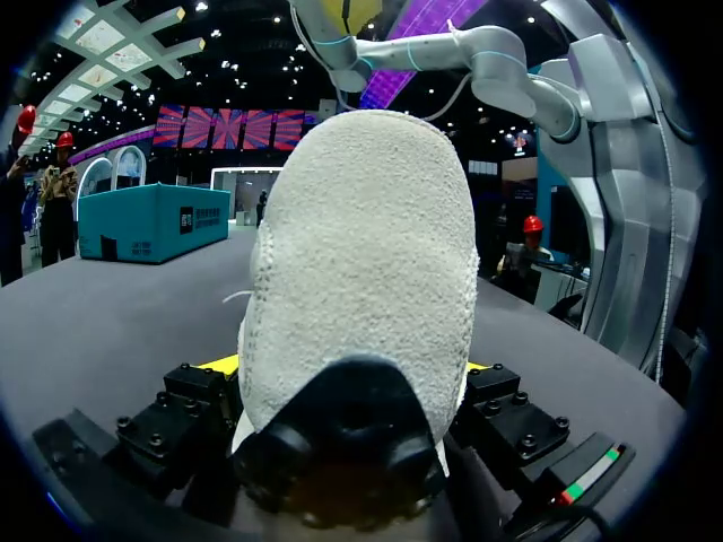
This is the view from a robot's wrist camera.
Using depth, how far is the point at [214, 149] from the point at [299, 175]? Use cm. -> 596.8 cm
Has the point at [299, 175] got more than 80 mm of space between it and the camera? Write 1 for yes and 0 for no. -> 0
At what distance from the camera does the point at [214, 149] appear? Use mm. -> 4300 mm
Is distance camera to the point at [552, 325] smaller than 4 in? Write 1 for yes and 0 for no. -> 0
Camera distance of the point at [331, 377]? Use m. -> 0.050 m
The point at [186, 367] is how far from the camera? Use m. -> 0.067 m
